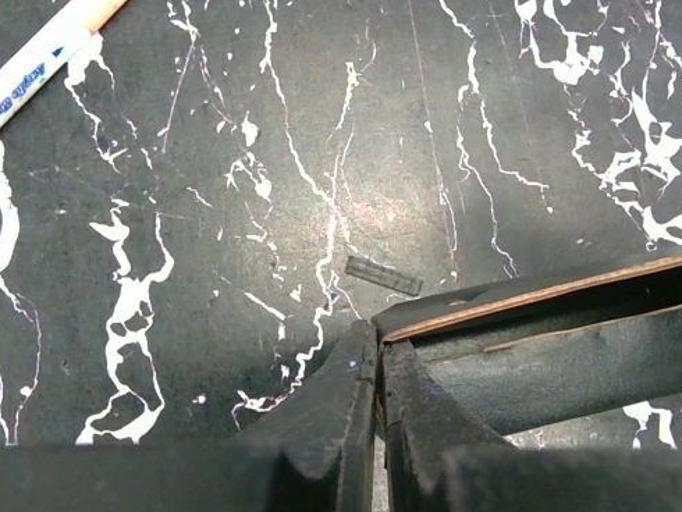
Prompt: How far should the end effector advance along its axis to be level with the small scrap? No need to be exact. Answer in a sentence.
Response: In the gripper's forward direction, the gap from the tips to the small scrap measures 0.07 metres.

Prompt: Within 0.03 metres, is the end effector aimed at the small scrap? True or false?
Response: False.

